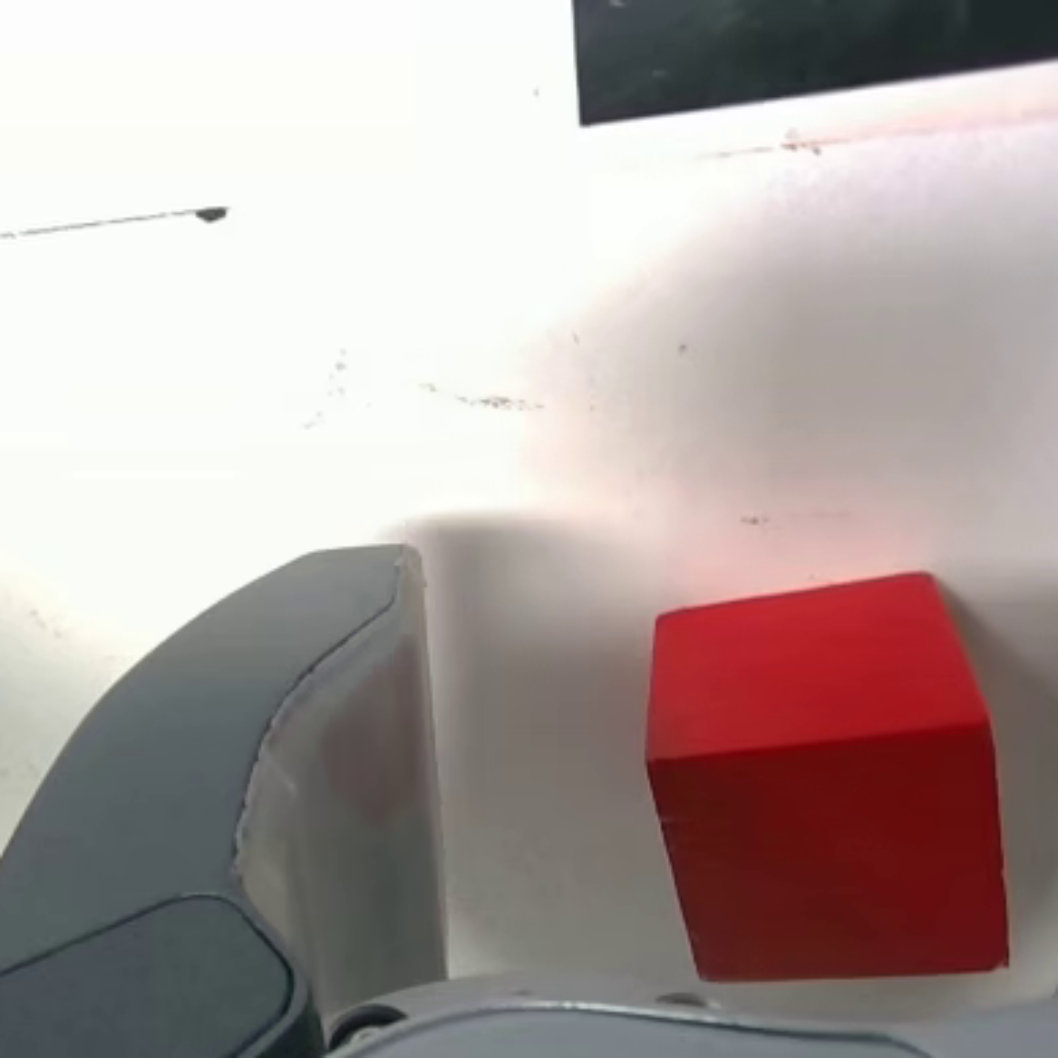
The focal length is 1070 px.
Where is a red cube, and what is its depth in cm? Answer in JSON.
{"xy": [825, 776], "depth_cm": 12.7}
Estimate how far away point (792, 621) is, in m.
0.151
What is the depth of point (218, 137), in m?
0.145
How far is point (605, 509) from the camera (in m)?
0.160
